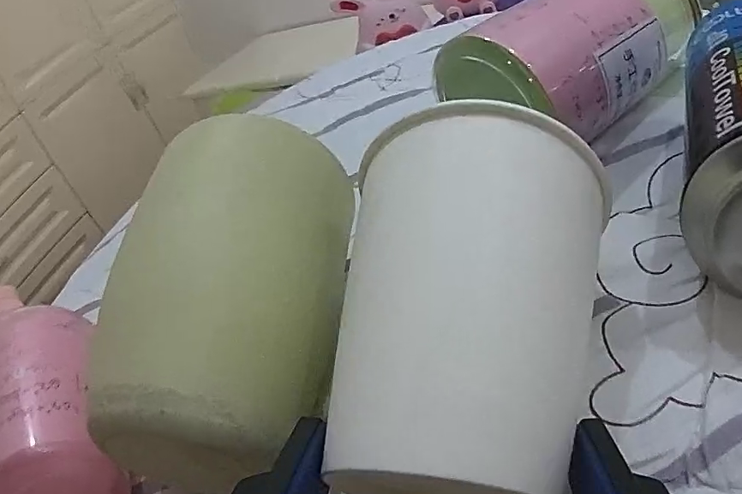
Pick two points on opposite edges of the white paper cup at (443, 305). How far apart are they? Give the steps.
Physical size ≈ 5.3 cm
Opposite edges: (345, 293), (590, 325)
Size in the image = sqrt((590 - 345)^2 + (325 - 293)^2) = 247 px
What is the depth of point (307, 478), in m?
0.095
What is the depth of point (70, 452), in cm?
12.3
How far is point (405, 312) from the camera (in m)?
0.101
